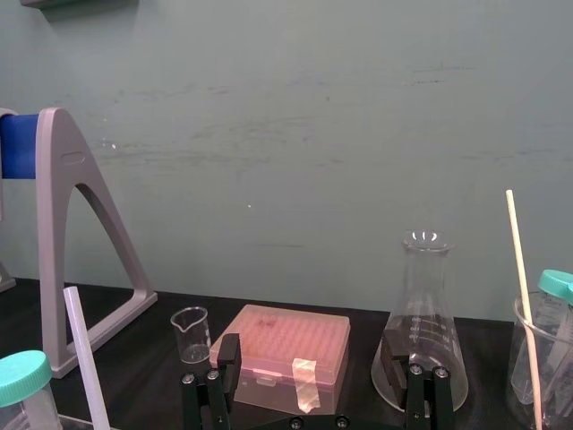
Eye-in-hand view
**Question:** So how far away from us is the point at (x=429, y=239) in this picture? Report lengths in inches.
**Answer:** 11.2 inches

**Question:** How far back from the lens is the point at (x=245, y=15)? Report lengths in inches.
**Answer:** 24.5 inches

**Question:** How much extra depth does the point at (x=328, y=277) have over the point at (x=471, y=80)? Report lengths in inches.
**Answer:** 7.2 inches

